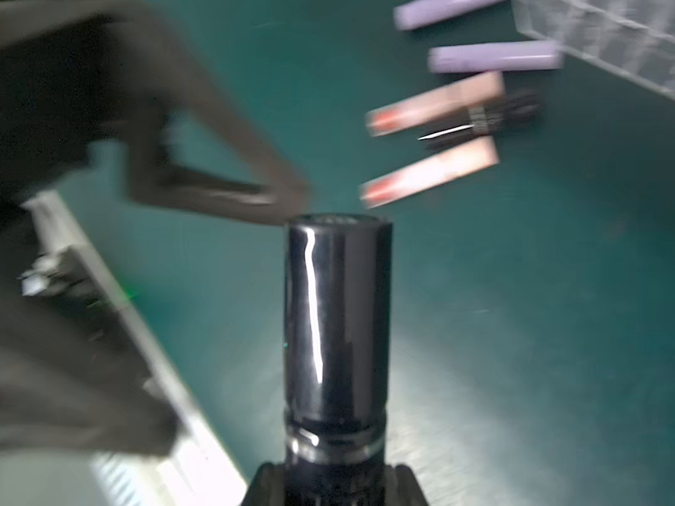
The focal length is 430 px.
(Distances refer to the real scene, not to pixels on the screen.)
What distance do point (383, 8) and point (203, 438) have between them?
375 mm

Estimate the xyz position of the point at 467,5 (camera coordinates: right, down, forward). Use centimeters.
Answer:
(9.5, -17.0, 31.6)

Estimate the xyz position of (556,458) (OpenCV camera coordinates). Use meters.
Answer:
(0.128, 0.112, 0.257)

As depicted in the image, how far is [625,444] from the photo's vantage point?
0.244m

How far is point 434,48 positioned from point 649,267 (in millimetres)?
195

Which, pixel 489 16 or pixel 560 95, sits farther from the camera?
pixel 489 16

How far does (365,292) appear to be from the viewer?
0.254 feet

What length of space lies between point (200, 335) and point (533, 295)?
0.914 ft

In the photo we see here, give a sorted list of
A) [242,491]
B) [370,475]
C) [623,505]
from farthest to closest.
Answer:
[242,491] > [623,505] > [370,475]

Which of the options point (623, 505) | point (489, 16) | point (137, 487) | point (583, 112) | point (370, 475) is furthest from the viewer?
point (137, 487)

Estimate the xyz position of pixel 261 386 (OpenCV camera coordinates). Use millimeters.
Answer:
(-63, 103, 354)

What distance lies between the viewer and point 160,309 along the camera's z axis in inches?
16.53

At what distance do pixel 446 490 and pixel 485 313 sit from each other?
0.110m

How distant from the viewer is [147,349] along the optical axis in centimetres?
41.7

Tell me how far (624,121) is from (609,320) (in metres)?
0.113

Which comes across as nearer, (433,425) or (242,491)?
(433,425)

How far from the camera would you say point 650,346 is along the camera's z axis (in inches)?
9.67

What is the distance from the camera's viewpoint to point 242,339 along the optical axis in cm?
36.9

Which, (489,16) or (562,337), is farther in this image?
(489,16)

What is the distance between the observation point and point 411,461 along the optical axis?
29.2cm

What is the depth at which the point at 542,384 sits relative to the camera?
26.6 centimetres

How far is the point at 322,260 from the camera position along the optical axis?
3.00 inches

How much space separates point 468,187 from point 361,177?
83mm
